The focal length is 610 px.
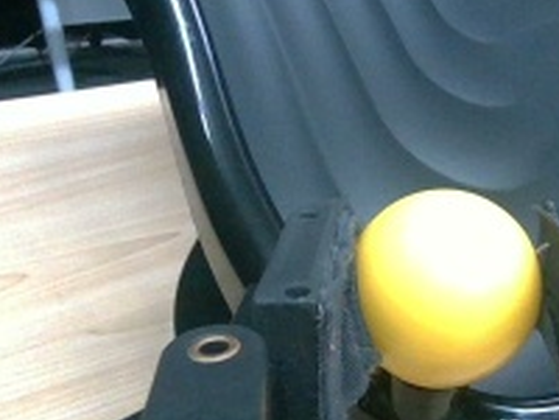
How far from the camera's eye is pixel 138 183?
0.372m

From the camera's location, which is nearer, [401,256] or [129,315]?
[401,256]

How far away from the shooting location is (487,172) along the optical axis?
0.172m

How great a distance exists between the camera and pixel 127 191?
365mm

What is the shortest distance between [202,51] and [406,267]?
0.083m

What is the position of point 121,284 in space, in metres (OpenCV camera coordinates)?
(-0.072, 0.035, 0.300)

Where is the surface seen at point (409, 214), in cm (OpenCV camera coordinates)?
(1.9, 0.1, 8.7)

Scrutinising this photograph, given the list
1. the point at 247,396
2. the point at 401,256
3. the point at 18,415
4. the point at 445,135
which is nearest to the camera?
the point at 247,396

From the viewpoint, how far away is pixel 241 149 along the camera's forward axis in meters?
0.135

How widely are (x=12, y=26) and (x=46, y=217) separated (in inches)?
65.58

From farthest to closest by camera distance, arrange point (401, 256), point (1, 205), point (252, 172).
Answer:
point (1, 205) → point (252, 172) → point (401, 256)

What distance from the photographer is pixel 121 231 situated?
1.098ft

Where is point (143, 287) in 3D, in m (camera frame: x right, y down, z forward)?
(-0.061, 0.036, 0.297)

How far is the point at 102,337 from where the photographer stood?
272 millimetres

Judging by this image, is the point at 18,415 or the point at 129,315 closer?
the point at 18,415

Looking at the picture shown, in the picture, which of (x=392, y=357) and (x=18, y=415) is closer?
(x=392, y=357)

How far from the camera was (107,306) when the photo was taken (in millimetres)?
287

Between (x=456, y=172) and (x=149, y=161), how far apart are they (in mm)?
260

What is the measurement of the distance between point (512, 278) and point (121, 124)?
38.4 cm

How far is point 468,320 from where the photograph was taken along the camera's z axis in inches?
3.14

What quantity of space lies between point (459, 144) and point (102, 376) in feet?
0.555

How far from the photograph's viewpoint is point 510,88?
19.3cm

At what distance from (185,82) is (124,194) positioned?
233mm
